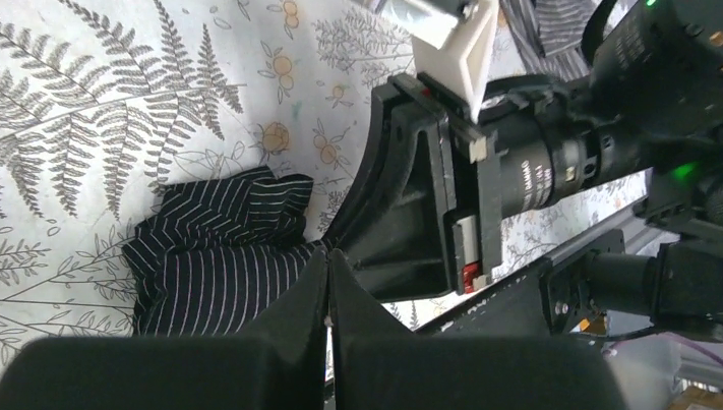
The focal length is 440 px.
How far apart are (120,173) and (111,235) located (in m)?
0.029

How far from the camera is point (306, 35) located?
0.880 feet

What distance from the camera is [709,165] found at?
208 mm

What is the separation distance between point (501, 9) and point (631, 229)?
373mm

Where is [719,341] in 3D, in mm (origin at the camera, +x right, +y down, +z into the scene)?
(311, 119, 398)

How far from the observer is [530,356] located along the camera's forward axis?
1.34 inches

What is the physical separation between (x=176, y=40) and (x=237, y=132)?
56 millimetres

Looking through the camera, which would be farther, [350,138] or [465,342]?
[350,138]

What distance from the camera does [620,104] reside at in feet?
0.613

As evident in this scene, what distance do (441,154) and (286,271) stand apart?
0.104m

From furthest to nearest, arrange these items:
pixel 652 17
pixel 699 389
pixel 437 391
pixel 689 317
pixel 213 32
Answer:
1. pixel 699 389
2. pixel 689 317
3. pixel 213 32
4. pixel 652 17
5. pixel 437 391

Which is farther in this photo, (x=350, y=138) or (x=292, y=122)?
(x=350, y=138)

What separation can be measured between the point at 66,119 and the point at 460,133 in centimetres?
16.9

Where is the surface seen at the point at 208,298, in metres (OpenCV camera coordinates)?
(-0.072, 0.044, 0.201)

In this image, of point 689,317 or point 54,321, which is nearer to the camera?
point 54,321

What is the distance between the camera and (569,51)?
0.453m

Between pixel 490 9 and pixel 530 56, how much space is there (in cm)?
30.0

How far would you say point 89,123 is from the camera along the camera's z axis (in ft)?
0.623

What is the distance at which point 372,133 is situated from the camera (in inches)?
8.55

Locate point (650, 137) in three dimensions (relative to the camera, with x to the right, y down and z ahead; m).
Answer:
(0.128, -0.030, 0.200)

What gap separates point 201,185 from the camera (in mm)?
221

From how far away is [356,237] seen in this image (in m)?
0.211

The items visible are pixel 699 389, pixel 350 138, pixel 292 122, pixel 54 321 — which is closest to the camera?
pixel 54 321
